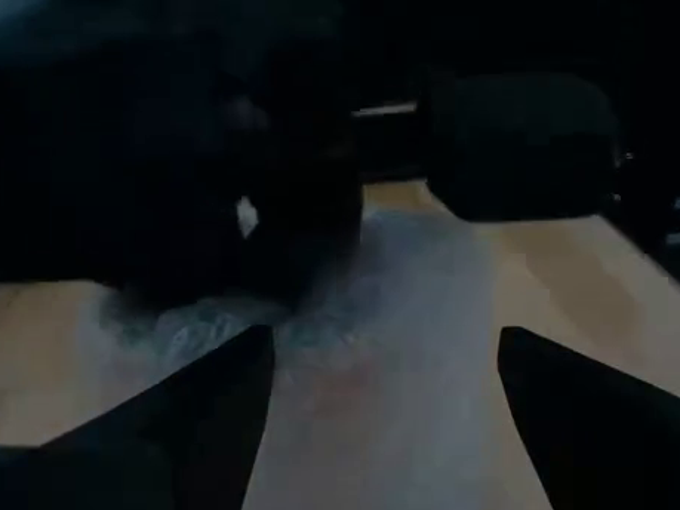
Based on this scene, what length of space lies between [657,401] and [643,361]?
0.658 ft

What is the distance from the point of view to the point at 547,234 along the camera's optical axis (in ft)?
1.104

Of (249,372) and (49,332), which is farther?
(49,332)

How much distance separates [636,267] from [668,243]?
0.245m

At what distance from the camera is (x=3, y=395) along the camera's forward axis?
251mm

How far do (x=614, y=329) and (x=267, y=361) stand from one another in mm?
227

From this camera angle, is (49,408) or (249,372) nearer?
(249,372)

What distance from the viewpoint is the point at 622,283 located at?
0.287 m

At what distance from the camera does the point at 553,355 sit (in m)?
0.087

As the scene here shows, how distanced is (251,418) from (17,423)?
21.2 cm

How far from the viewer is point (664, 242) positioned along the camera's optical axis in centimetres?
48.8

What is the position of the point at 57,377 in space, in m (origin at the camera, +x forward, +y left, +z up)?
(0.259, 0.155, -0.067)

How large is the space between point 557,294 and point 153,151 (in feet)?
0.875

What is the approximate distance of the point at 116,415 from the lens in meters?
0.065

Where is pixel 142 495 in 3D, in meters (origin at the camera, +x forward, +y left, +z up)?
(0.051, 0.021, -0.026)

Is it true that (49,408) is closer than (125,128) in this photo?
No

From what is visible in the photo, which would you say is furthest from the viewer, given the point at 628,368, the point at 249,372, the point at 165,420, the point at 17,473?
the point at 628,368

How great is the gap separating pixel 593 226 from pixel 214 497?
340mm

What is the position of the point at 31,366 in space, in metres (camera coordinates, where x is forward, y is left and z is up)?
(0.267, 0.174, -0.063)

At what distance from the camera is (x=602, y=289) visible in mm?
284

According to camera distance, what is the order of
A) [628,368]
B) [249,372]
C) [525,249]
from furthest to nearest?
[525,249]
[628,368]
[249,372]

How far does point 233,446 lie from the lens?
79 mm

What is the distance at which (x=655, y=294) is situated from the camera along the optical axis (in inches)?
10.92
